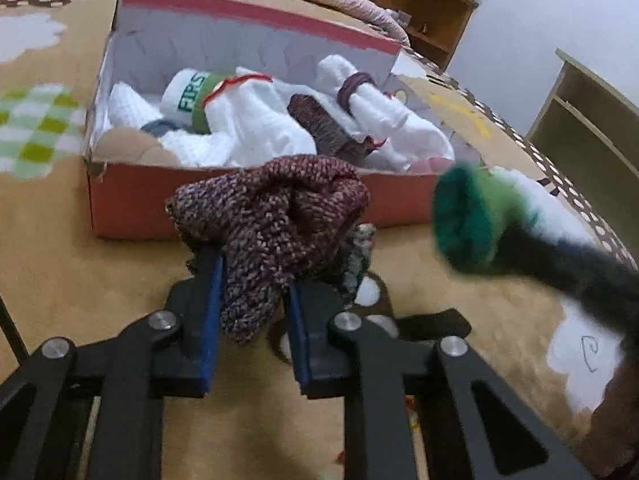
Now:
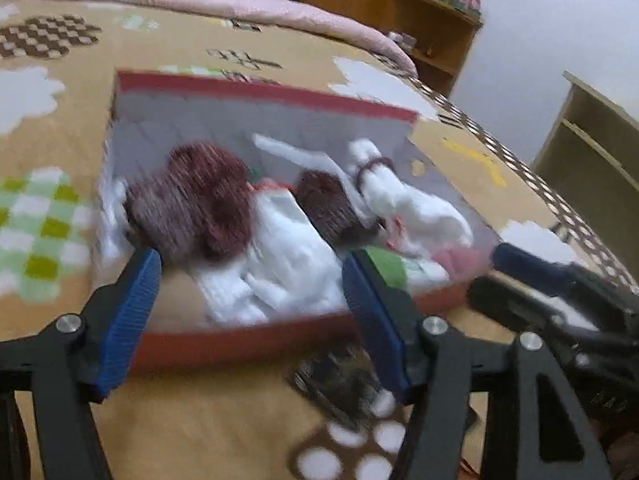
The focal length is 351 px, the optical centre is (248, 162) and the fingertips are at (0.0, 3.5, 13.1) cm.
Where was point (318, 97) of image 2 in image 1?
[305, 21]
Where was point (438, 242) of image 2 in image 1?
[421, 154]
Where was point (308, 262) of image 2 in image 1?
[289, 144]
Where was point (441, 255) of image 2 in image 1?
[423, 162]
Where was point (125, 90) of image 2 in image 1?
[125, 4]
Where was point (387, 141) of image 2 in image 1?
[371, 69]
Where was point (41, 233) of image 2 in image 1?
[39, 128]
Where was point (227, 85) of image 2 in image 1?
[221, 5]
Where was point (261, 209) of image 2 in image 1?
[244, 96]
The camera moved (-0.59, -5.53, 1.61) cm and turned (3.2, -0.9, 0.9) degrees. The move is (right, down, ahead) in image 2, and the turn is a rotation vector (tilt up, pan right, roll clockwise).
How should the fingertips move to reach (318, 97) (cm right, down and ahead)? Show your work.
Same point in image 1: (305, 21)
Lens distortion: too large to triangulate
Depth ≈ 27.5 cm
Right of the camera ≈ 5.6 cm
Down from the camera ≈ -5.2 cm
Offset = (right, down, depth) − fingertips = (5.6, -5.2, 27.5) − (0.0, 3.5, 13.1) = (5.6, -8.7, 14.4) cm
Would closing now pinch that exact spot? no
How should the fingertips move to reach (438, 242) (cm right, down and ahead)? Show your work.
Same point in image 1: (421, 154)
Lens distortion: too large to triangulate
Depth ≈ 24.7 cm
Right of the camera ≈ 15.2 cm
Down from the camera ≈ 6.4 cm
Offset = (right, down, depth) − fingertips = (15.2, 6.4, 24.7) − (0.0, 3.5, 13.1) = (15.2, 2.9, 11.6) cm
Would closing now pinch that exact spot? no
